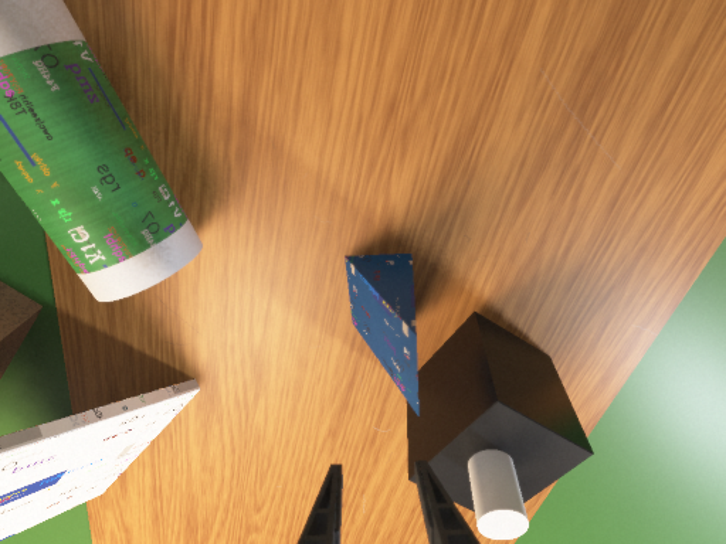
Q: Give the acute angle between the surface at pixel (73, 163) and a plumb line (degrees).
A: 58°
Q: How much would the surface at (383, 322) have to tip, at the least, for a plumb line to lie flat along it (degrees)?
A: 27°
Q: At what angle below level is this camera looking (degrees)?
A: 61°
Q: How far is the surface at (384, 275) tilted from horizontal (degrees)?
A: 90°
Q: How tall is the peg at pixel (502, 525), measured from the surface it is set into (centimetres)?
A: 2.9 cm
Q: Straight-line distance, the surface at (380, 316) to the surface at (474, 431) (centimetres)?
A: 6.6 cm
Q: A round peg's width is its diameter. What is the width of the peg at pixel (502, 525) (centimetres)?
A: 2.1 cm
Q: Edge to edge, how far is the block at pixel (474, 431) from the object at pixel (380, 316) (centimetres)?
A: 2.3 cm
